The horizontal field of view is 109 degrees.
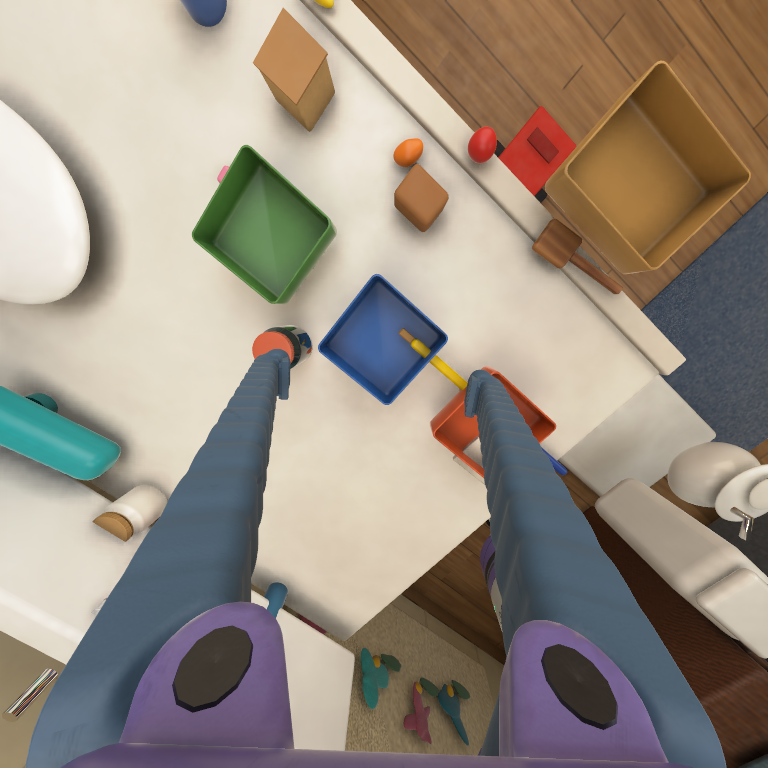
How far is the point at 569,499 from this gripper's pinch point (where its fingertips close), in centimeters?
22.4

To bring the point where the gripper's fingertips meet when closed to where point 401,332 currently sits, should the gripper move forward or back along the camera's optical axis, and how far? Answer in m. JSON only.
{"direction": "forward", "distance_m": 0.117}

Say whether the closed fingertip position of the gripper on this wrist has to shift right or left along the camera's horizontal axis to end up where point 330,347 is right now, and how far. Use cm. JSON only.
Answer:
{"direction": "left", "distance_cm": 8.1}

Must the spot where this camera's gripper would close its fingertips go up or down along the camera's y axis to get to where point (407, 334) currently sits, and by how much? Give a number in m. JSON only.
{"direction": "up", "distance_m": 0.072}

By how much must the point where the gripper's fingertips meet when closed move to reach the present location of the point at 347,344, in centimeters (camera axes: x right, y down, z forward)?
(-5.4, -5.9, 13.6)

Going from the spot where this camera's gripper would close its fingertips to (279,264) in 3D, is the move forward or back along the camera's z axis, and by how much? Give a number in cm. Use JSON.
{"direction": "forward", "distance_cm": 10.8}

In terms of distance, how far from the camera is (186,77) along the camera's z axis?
39.4 centimetres

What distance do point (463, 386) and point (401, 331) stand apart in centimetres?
13.4

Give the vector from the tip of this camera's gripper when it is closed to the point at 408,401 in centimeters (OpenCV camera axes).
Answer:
(5.1, 3.7, 20.8)

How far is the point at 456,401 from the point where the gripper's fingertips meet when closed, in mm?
180

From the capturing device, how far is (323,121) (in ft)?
1.321

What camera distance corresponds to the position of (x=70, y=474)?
492mm

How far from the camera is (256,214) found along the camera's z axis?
39.4 cm

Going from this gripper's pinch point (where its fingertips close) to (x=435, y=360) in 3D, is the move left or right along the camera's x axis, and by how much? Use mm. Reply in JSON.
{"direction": "right", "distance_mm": 86}

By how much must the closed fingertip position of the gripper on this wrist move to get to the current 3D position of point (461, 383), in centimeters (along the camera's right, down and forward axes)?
(13.0, 0.3, 13.7)

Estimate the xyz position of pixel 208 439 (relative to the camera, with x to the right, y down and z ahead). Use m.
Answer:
(-0.069, 0.022, 0.107)

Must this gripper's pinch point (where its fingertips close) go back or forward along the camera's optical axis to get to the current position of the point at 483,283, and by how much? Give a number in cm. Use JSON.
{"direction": "forward", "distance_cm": 15.0}

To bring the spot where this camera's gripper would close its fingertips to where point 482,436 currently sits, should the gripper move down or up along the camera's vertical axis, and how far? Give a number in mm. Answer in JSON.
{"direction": "down", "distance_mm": 40}
